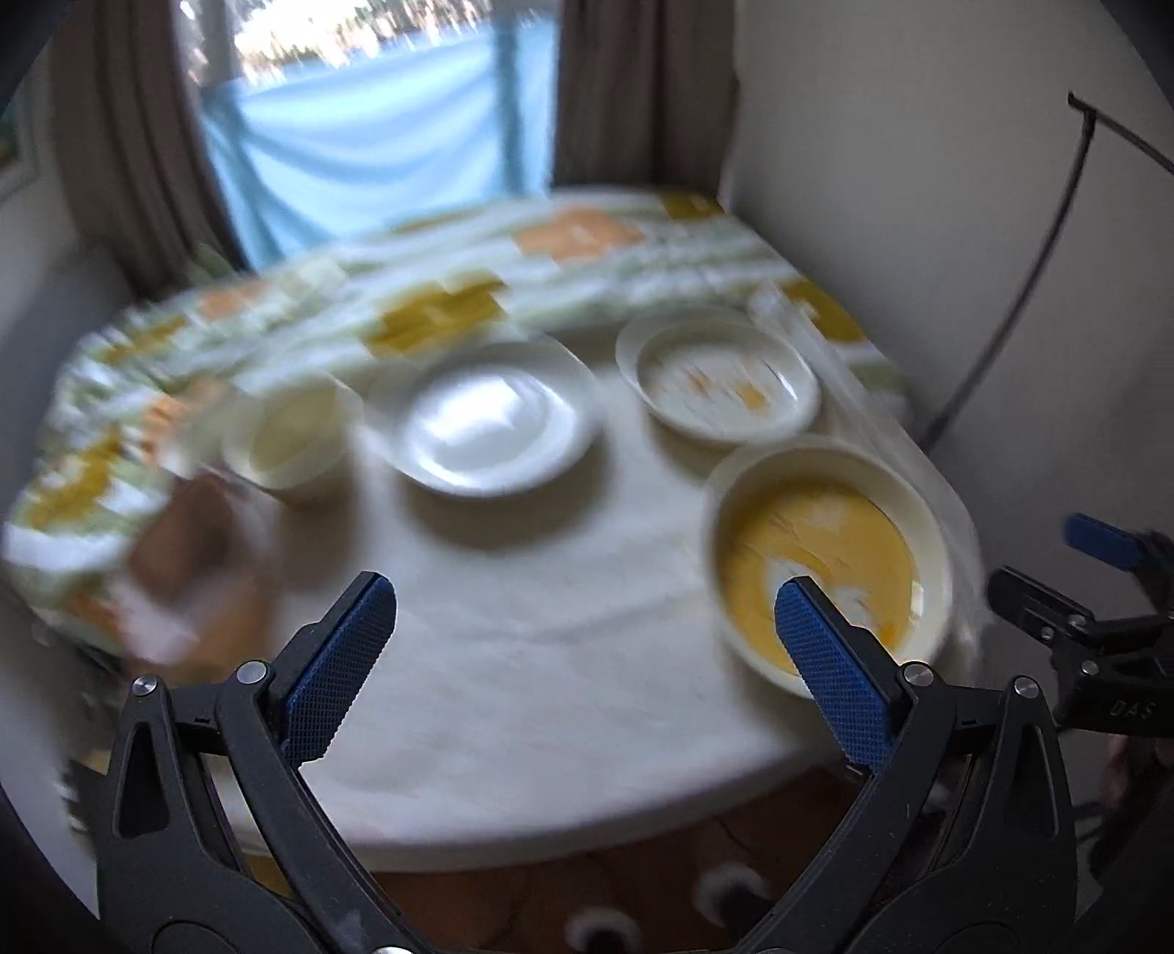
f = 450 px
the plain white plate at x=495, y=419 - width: 202 mm
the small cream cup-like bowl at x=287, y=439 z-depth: 347 mm
